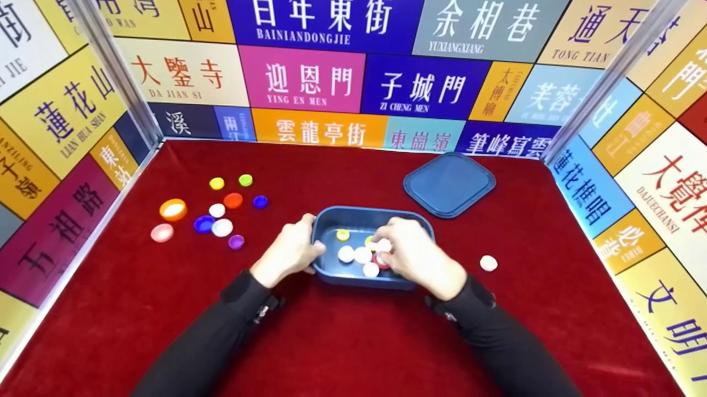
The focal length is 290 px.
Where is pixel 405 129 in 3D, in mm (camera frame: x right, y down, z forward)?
(176, -220, 872)

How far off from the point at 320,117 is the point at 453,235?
487mm

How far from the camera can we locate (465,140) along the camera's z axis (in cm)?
90.4

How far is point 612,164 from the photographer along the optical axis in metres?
0.727

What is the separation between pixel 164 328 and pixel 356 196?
48.1cm

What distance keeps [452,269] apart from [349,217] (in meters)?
0.277

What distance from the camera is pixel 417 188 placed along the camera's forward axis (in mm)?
757

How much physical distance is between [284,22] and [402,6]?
10.24 inches

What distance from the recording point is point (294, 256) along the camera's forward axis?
0.481 meters

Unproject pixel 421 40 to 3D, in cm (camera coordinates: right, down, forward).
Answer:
(17.6, -37.9, 67.8)

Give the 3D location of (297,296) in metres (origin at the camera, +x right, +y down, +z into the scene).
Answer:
(-0.094, 0.179, 0.557)

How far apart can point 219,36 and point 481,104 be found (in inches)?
27.18

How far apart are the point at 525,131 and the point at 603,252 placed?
15.28 inches

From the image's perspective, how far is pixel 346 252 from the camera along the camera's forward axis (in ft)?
1.996

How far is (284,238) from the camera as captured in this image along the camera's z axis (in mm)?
509

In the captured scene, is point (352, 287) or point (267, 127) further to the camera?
point (267, 127)

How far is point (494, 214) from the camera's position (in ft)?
2.341

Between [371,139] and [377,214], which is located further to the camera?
[371,139]

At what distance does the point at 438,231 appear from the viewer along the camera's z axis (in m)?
0.674

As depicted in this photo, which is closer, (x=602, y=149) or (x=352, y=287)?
(x=352, y=287)

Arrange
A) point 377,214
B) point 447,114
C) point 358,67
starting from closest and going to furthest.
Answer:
point 377,214 < point 358,67 < point 447,114

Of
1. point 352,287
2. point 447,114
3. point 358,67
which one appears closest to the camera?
point 352,287

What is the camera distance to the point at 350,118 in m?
0.844
